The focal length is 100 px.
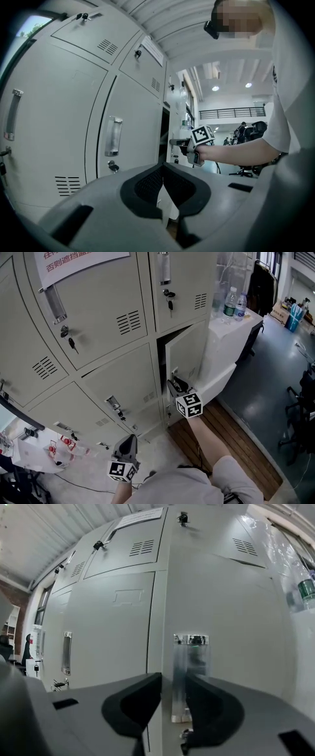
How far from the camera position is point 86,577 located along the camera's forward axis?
0.890 feet

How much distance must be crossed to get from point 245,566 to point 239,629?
16.3cm

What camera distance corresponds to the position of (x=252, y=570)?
13.9 centimetres

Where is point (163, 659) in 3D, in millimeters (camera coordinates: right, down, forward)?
(9, 50, 163)

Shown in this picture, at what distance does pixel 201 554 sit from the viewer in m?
0.173

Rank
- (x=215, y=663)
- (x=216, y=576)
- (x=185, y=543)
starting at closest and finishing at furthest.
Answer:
(x=215, y=663), (x=216, y=576), (x=185, y=543)

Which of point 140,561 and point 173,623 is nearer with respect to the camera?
point 173,623

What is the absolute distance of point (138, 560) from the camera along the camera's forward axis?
22.2 cm

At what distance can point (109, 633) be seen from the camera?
0.639 feet

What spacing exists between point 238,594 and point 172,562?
0.159 m

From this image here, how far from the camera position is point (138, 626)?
183 mm

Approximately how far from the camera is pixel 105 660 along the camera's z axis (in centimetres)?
18.7

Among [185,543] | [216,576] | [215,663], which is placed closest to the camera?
[215,663]

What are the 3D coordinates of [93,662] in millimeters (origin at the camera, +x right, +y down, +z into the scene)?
(-139, 69, 193)

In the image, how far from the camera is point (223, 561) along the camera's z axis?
0.160 m

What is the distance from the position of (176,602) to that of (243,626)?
0.130 meters

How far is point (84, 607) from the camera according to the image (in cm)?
22.8

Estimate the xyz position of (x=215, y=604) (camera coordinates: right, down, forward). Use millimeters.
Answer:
(103, -46, 153)

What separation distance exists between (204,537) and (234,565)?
0.115 metres

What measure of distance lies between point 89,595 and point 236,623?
34.4cm

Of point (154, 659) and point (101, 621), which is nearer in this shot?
point (154, 659)

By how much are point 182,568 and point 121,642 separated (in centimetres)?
19.8
